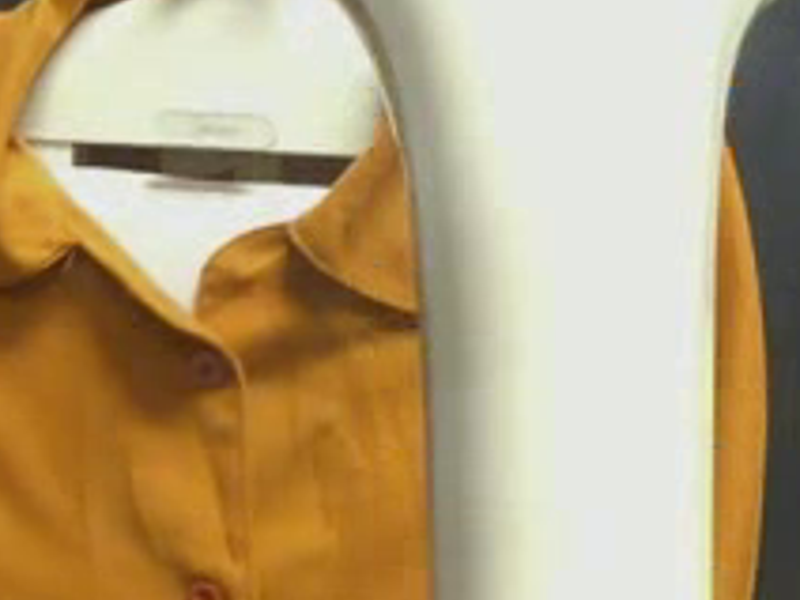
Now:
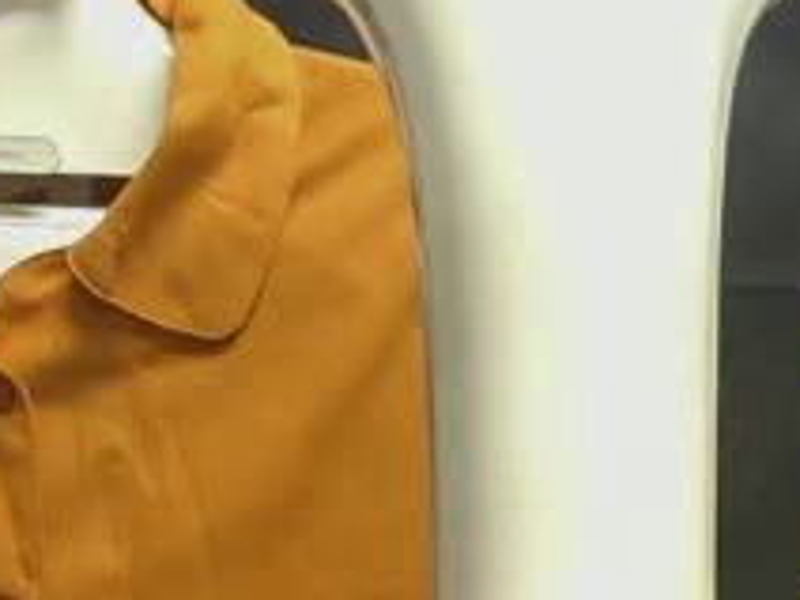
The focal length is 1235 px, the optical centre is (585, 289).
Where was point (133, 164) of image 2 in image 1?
[356, 141]
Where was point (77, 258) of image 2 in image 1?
[300, 233]
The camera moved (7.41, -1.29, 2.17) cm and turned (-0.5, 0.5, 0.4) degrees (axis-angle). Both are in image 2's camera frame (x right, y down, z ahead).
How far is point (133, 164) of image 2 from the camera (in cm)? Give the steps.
In image 1: (356, 141)
Lens distortion: too large to triangulate
Estimated depth ≈ 43.8 cm
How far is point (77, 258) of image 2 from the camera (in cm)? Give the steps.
In image 1: (300, 233)
Lens distortion: too large to triangulate
Estimated depth ≈ 41.2 cm
